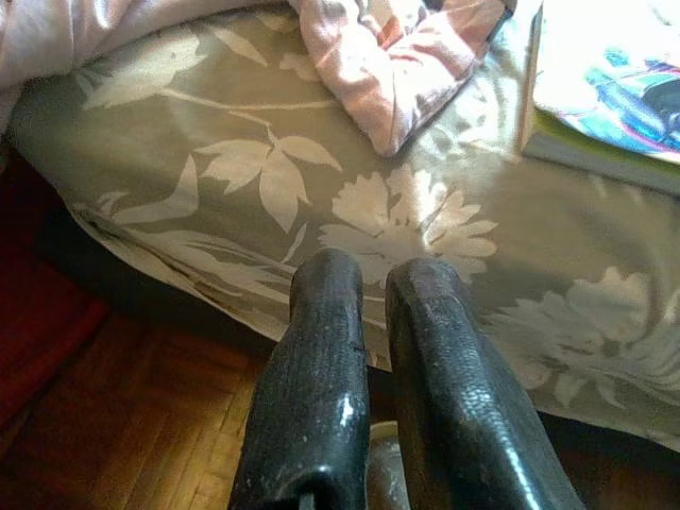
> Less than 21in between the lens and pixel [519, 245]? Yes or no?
yes
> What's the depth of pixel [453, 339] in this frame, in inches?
2.5in.
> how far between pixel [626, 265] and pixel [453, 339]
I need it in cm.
They're about 24.5cm apart.
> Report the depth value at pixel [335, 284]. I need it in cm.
Estimated at 8.2cm.
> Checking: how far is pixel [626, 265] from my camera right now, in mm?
About 254mm.
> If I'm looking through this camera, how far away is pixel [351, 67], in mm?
245mm, roughly.
